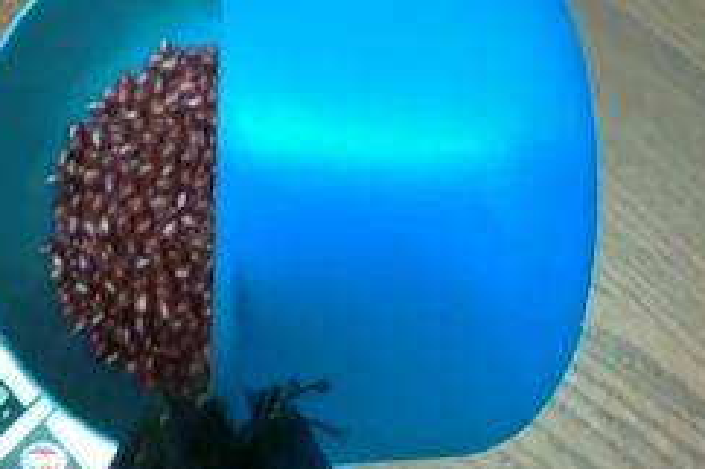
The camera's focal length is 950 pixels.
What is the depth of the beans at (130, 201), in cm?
32.0
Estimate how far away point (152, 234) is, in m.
0.306
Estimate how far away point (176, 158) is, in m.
0.315
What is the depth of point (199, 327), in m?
0.297
